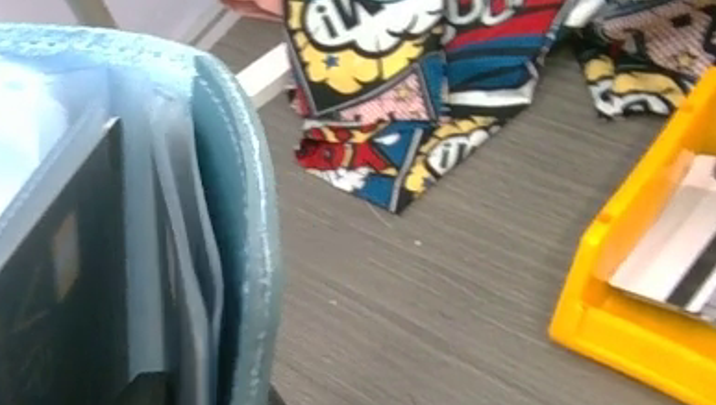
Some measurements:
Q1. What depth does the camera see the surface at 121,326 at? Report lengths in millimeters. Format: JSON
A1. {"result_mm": 127}

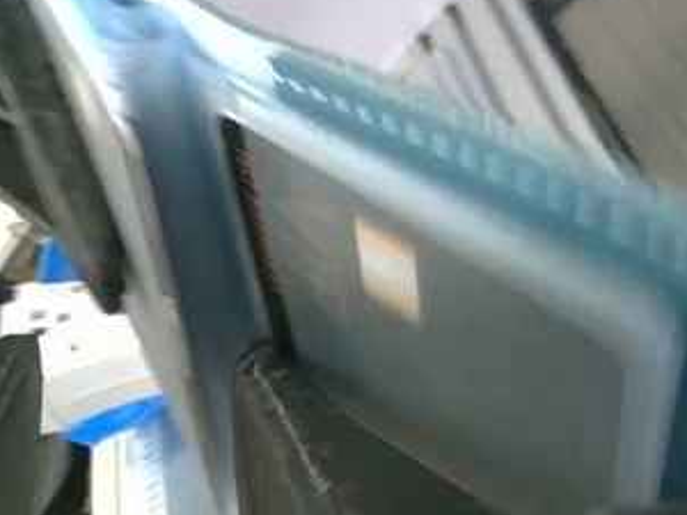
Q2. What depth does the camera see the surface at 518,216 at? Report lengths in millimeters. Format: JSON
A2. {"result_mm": 90}

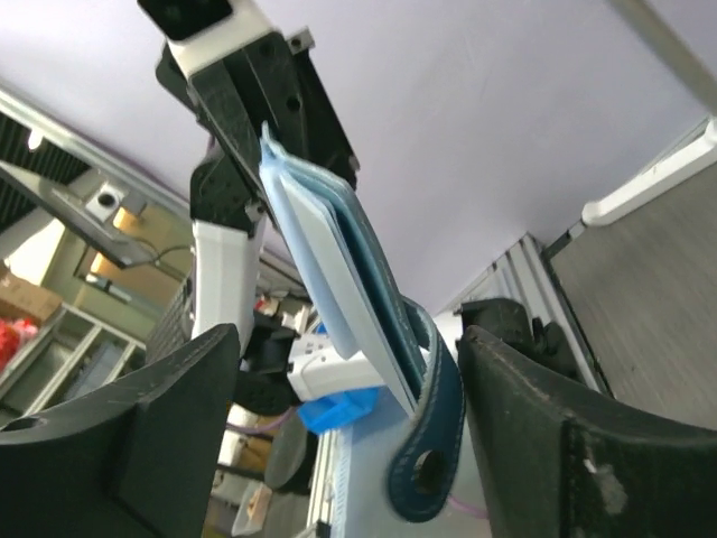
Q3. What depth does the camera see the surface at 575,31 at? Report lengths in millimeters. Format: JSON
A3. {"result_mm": 618}

